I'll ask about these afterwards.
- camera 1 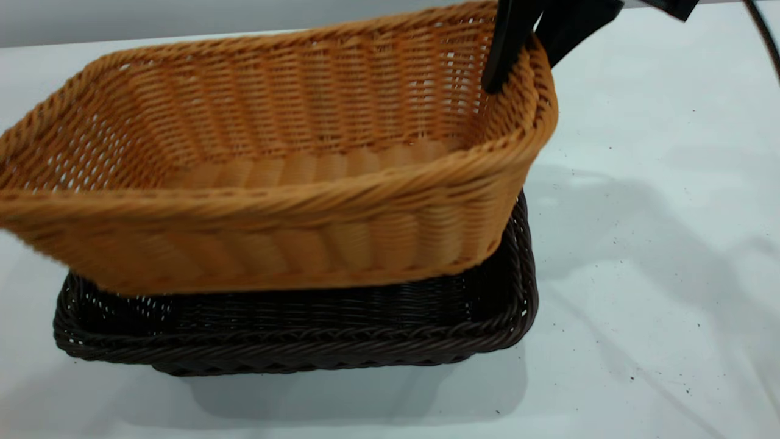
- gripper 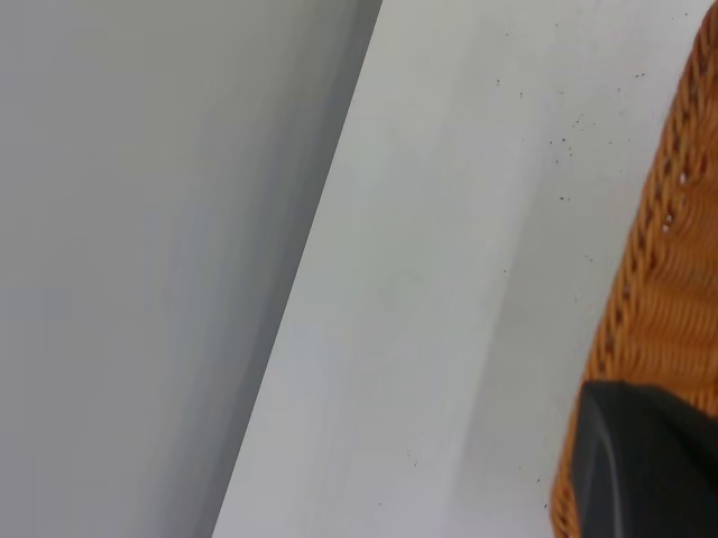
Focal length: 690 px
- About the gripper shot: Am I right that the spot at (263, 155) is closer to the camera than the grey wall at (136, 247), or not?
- no
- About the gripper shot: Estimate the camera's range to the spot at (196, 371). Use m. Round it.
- approximately 0.66 metres
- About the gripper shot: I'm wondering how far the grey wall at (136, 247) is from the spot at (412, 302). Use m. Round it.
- approximately 0.24 metres
